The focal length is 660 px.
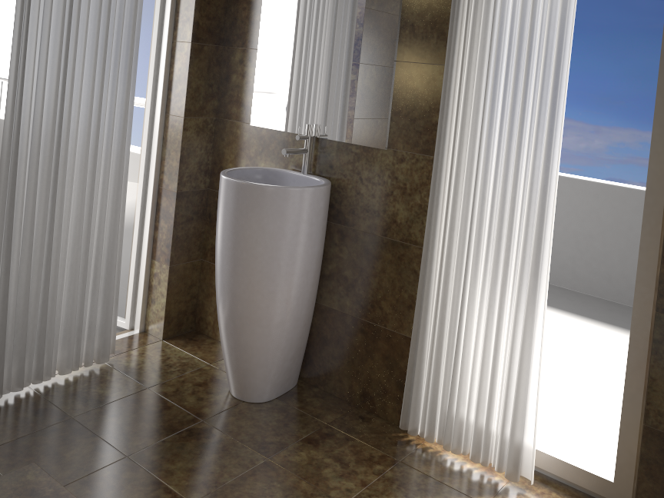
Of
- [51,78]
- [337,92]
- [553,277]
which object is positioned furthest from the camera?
[553,277]

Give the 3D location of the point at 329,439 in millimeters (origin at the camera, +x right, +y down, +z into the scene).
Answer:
(-9, 682, 2708)

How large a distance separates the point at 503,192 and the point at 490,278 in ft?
1.02

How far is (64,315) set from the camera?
2871 mm

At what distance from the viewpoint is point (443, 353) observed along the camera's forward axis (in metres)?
2.63

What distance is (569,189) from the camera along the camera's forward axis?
4.81 metres

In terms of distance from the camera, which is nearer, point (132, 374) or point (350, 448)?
point (350, 448)

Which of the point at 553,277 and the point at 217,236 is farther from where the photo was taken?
the point at 553,277

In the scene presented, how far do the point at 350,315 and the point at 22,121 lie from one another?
1.51 metres

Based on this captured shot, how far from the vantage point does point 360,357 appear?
2.92 meters

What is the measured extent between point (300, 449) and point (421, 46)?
1.55 meters

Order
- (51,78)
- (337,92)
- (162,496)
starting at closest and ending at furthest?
1. (162,496)
2. (51,78)
3. (337,92)

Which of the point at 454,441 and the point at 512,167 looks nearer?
the point at 512,167

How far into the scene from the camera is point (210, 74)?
3.16 metres

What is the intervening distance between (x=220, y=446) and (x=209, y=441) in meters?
0.05

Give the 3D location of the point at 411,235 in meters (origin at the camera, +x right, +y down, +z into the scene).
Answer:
(0.31, -0.06, 2.68)

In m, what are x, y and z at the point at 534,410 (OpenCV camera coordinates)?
(0.70, 0.54, 2.48)

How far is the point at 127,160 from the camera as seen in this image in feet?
9.49

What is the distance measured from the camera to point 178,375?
3067mm

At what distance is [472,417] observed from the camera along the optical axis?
2619mm

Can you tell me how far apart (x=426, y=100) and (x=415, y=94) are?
0.19 feet

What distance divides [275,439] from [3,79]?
3600 millimetres

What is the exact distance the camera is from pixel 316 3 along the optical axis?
277 cm
